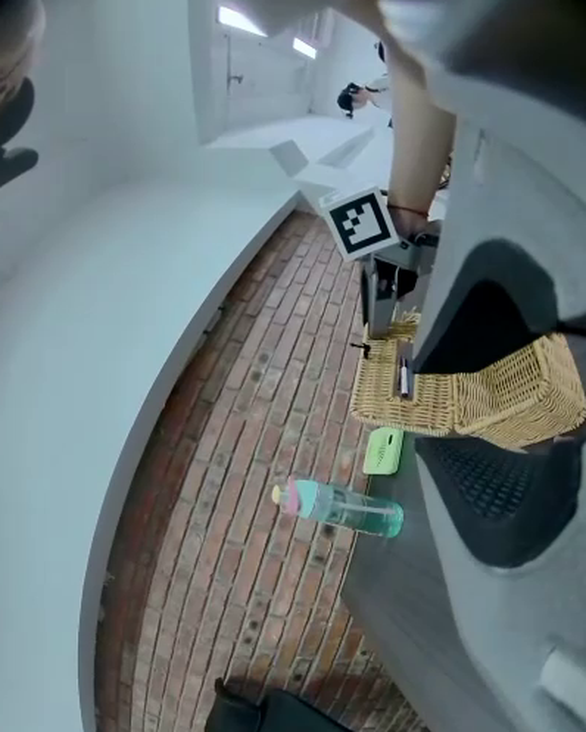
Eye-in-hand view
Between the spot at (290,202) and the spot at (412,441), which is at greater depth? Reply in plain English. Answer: The more distant is the spot at (290,202).
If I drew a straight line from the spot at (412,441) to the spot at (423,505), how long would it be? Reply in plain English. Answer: I'd say 0.162 metres.
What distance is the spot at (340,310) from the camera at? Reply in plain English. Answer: Roughly 0.902 metres.
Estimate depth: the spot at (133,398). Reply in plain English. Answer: Somewhere near 0.533 metres.
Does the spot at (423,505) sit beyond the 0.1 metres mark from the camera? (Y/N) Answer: Y
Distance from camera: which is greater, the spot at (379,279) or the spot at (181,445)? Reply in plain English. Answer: I think the spot at (181,445).
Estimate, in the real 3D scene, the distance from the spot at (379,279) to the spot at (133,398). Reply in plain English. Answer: They're about 0.635 metres apart.
